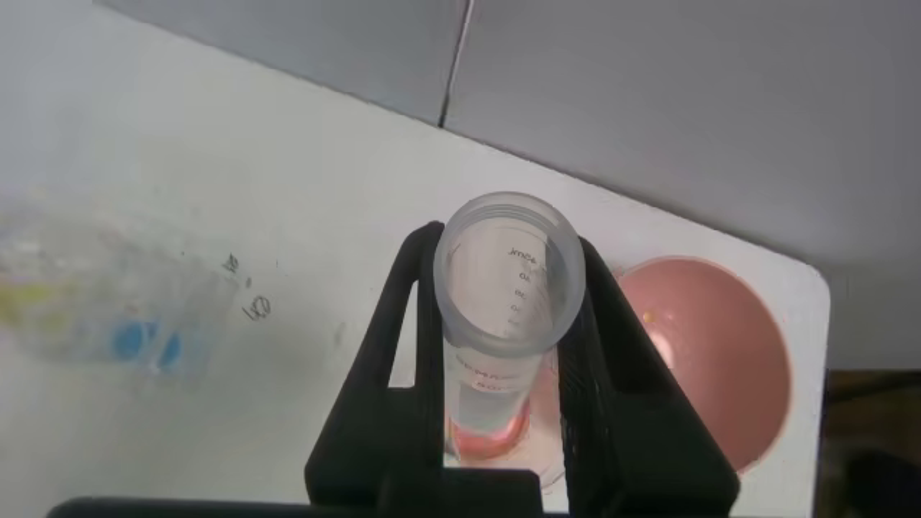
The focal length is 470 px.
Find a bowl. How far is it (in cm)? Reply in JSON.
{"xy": [701, 311], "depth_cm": 36.1}
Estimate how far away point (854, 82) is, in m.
0.241
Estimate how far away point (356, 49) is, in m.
0.342
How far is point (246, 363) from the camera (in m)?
0.336
